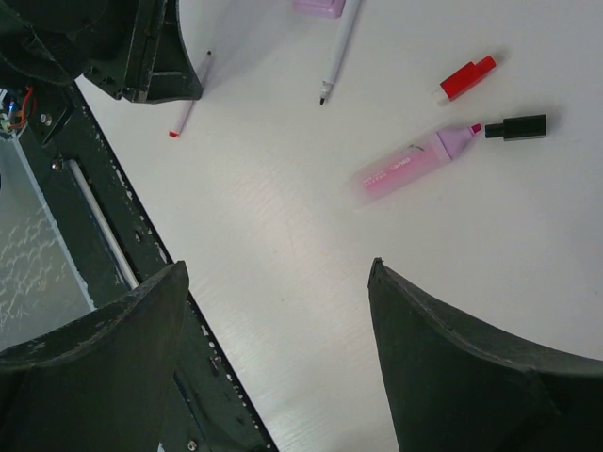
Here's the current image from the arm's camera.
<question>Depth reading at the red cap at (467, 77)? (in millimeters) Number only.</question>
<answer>268</answer>
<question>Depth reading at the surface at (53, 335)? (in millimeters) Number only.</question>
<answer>81</answer>
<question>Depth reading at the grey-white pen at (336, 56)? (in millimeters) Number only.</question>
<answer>311</answer>
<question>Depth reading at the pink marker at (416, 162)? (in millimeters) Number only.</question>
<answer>281</answer>
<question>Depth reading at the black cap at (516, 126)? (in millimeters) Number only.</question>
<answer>257</answer>
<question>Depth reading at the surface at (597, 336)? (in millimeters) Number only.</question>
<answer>249</answer>
